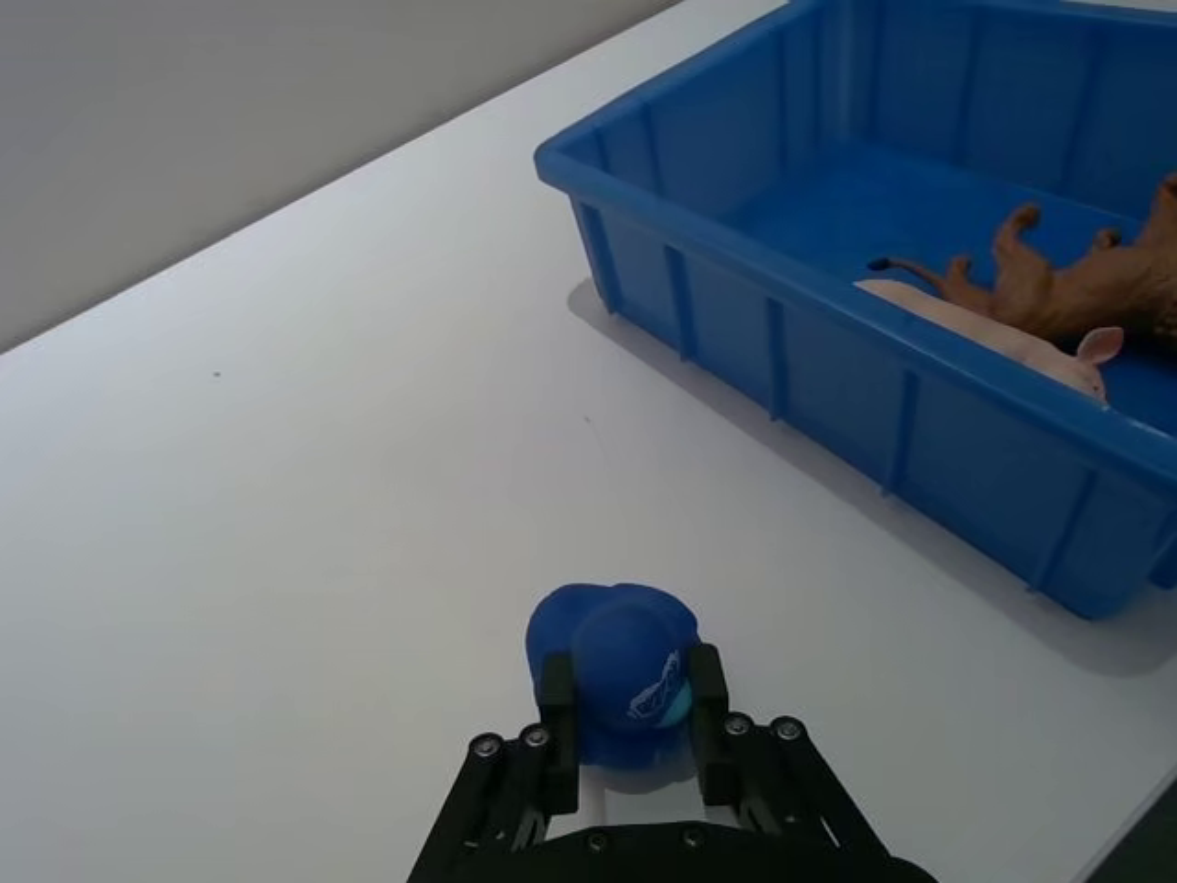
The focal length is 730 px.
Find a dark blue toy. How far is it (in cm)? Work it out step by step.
Position in the image: (615, 659)
Endpoints: (613, 585), (613, 766)
Size in pixels = 766 − 585 = 181 px
Real size ≈ 4.2 cm
Depth = focal length × real size / size in pixels = 730 × 4.2 / 181 = 16.9 cm
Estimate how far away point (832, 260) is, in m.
0.30
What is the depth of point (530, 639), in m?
0.18
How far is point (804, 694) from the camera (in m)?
0.19
